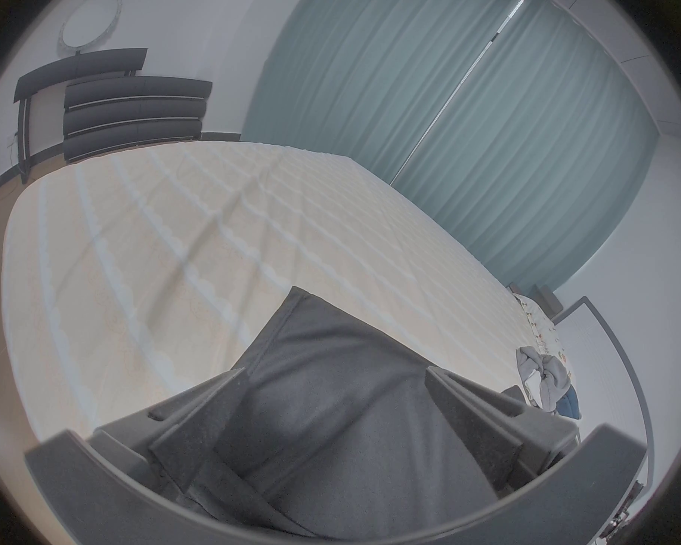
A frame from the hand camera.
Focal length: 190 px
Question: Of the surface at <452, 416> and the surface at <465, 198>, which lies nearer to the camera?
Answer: the surface at <452, 416>

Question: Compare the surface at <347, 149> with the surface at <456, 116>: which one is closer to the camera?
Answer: the surface at <456, 116>

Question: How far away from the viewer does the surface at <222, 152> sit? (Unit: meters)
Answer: about 0.39 m

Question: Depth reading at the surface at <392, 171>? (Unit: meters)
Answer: about 1.33 m

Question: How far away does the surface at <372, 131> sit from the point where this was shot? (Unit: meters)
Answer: about 1.24 m

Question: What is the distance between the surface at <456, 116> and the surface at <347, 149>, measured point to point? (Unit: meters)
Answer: about 0.83 m

